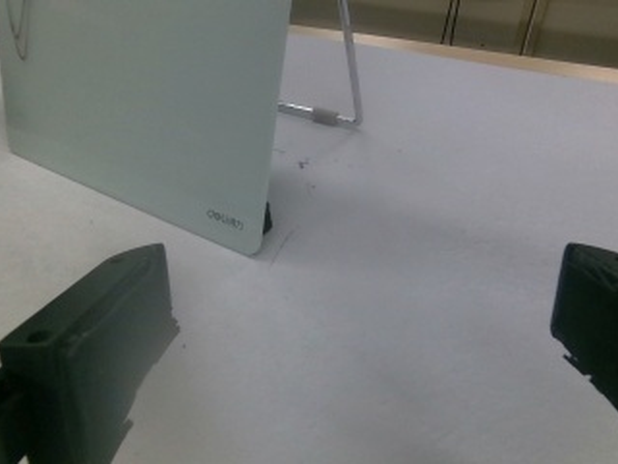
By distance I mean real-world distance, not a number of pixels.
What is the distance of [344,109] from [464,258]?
17.5 centimetres

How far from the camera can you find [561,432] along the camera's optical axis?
0.134m

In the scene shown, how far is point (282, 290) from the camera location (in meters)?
0.186

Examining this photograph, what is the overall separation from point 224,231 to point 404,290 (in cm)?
9.0

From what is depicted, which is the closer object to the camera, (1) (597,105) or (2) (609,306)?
(2) (609,306)

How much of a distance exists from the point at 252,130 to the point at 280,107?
15.1 cm

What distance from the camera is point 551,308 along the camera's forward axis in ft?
0.564

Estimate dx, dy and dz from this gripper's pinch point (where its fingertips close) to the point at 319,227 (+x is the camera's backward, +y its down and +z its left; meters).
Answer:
(-0.106, -0.009, 0.007)

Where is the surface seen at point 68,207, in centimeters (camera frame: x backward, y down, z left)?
(-24.0, -1.4, 13.5)

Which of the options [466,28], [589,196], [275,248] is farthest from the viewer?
[466,28]

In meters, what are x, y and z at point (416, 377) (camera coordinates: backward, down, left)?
(-0.152, 0.053, -0.039)

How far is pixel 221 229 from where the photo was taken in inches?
8.12

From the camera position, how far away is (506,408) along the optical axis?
141 mm

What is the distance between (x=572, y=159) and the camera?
0.261 metres

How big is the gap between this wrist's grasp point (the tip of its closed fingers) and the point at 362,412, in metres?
0.063

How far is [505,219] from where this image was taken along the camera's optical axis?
219mm

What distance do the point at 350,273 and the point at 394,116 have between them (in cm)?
16.5

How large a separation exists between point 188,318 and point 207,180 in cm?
6.5

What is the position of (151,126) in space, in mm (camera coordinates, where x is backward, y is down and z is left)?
(-212, -53, 78)

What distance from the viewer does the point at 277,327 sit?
171 millimetres

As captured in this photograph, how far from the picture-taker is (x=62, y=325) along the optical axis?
0.062 metres

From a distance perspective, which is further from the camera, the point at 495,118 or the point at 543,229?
the point at 495,118

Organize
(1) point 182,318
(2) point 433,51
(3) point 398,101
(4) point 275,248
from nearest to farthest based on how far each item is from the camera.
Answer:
(1) point 182,318 → (4) point 275,248 → (3) point 398,101 → (2) point 433,51

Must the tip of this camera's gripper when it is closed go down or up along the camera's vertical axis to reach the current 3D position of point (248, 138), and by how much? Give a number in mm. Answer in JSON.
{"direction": "up", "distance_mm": 47}

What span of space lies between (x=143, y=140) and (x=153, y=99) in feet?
0.073

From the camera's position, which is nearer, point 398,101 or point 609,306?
point 609,306

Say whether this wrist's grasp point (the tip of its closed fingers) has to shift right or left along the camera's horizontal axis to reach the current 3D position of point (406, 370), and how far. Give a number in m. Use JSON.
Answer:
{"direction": "right", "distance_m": 0.023}
